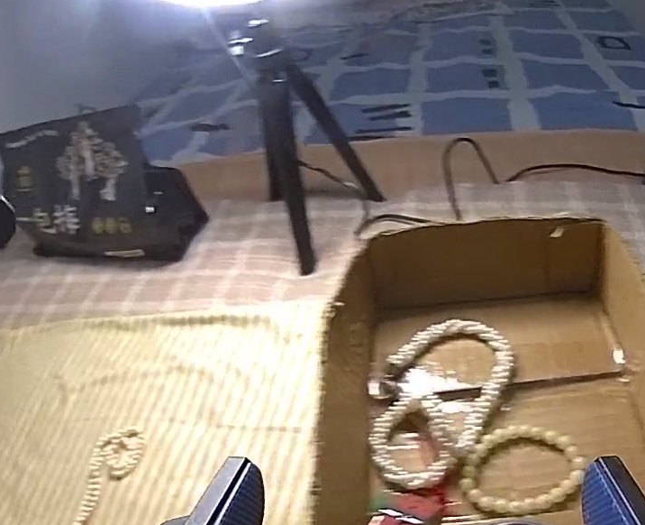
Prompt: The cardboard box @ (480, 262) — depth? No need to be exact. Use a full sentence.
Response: Relative to the camera, the cardboard box @ (480, 262) sits at a depth of 35 cm.

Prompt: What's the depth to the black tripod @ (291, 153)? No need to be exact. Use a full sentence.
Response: The distance from the camera to the black tripod @ (291, 153) is 44 cm.

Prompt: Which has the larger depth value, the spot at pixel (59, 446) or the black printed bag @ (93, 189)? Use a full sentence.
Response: Of the spot at pixel (59, 446) and the black printed bag @ (93, 189), the camera is farther from the black printed bag @ (93, 189).

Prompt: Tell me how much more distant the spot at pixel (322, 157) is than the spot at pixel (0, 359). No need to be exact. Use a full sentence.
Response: The front-to-back separation from the spot at pixel (0, 359) back to the spot at pixel (322, 157) is 15 cm.

